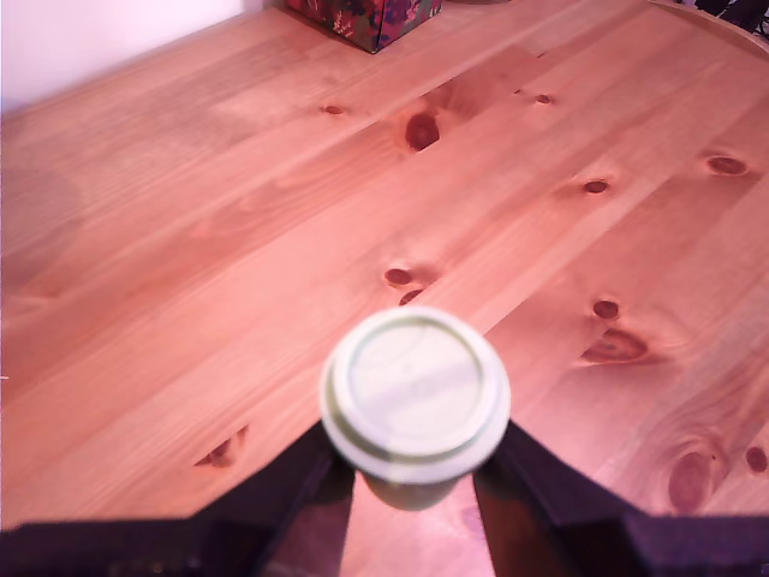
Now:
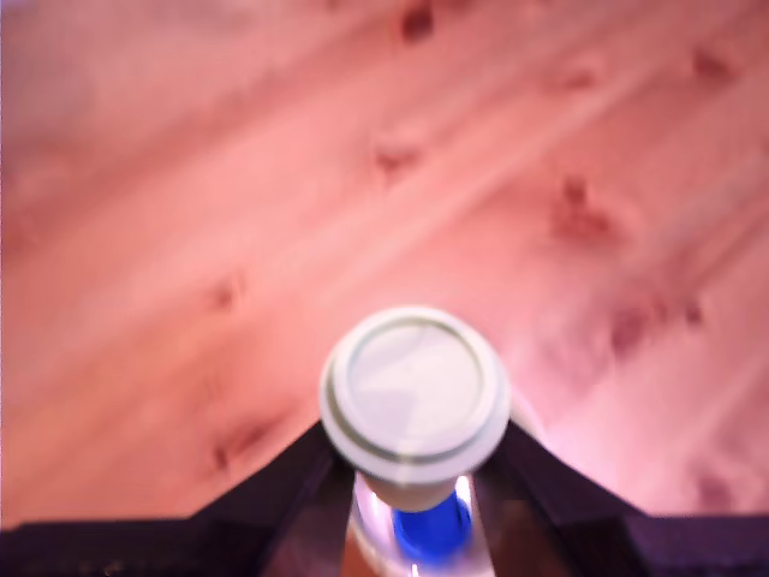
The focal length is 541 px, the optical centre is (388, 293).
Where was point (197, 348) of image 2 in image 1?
hidden
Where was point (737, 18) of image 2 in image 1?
[748, 117]
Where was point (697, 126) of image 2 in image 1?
[725, 232]
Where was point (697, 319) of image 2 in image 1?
[757, 461]
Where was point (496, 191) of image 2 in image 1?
[519, 309]
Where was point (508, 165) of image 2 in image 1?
[530, 279]
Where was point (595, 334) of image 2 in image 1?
[649, 480]
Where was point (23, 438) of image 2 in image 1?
out of view
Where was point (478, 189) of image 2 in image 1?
[499, 307]
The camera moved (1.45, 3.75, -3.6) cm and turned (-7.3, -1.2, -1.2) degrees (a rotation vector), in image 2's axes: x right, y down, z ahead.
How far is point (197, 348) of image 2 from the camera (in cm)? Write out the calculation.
Match in image 1: hidden, so can't triangulate
Depth by eye ≈ 30.8 cm
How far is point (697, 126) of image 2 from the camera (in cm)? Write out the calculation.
Match in image 1: (725, 232)
Lens distortion: small
Corrected for the turn = (725, 232) rotated by (7.3, 1.2, 1.2) degrees = (751, 167)
Shift in x = 751 - 697 = 54 px
Pixels from centre = 751 - 388 = 363 px
Depth = (focal length * move right - pixels from centre * move ahead) / shift = (541 * 1.45 - 363 * (-3.6)) / 54 = (784.45 - (-1306.8)) / 54 = 2091.25 / 54 = 38.7 cm
